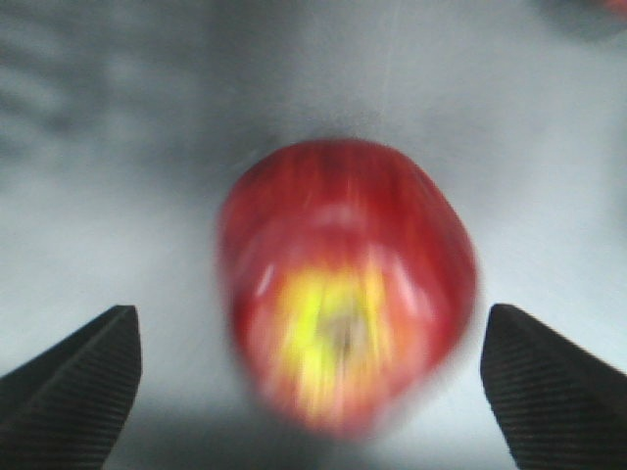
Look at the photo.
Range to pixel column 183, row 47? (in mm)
166
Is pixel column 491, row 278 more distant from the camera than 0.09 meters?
yes
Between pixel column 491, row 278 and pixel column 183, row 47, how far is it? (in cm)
13.5
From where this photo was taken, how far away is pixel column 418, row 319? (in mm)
120
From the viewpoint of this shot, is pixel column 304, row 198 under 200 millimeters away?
yes
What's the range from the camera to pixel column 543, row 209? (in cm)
17.0
